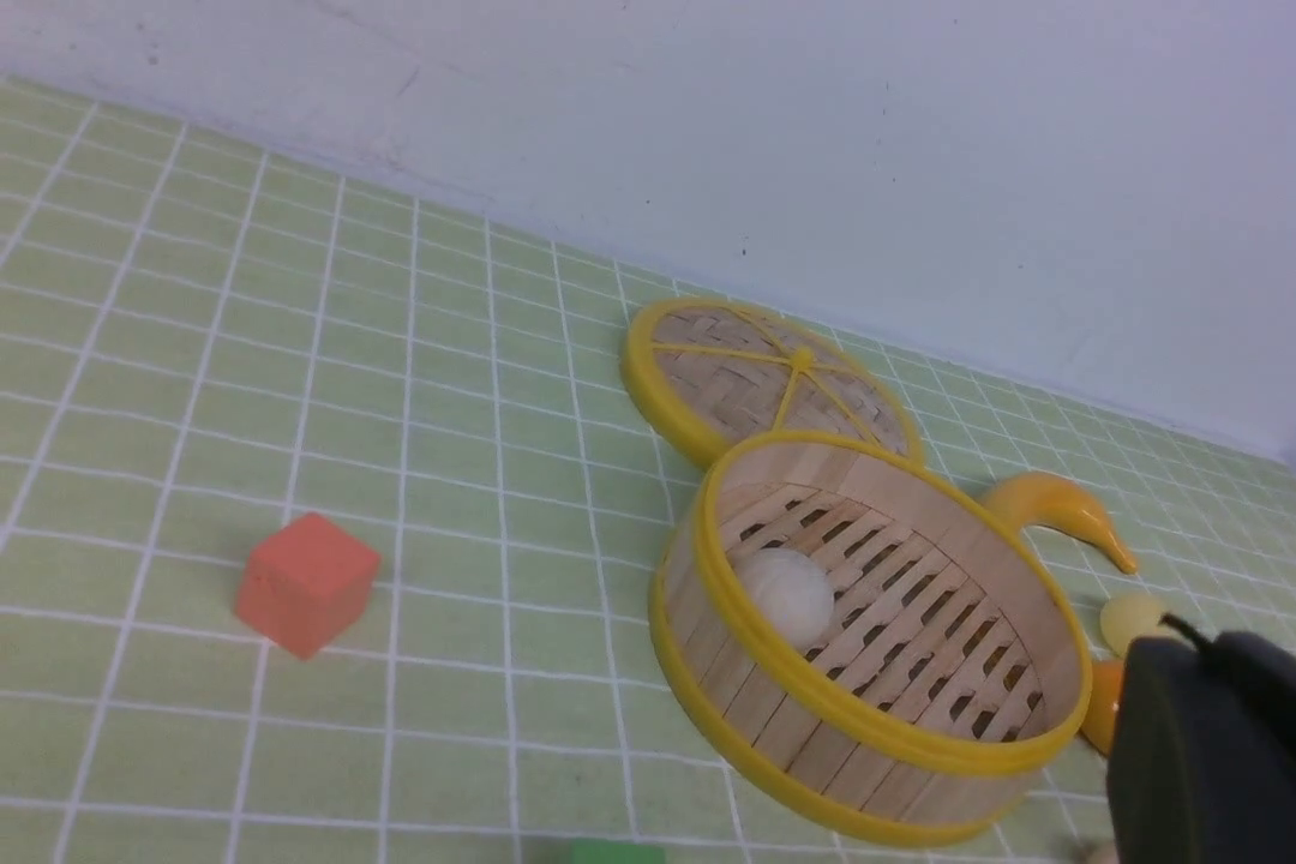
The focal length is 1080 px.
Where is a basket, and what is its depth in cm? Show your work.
Location: (893, 730)
Edges: (690, 511), (1035, 771)
Span in pixels = sqrt((1035 - 690)^2 + (771 - 511)^2) = 432 px
Real span: about 19.8 cm
Depth = focal length * real span / span in pixels = 1080 * 19.8 / 432 = 49.5 cm
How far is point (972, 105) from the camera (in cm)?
82.8
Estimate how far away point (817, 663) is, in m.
0.52
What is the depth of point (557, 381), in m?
0.67
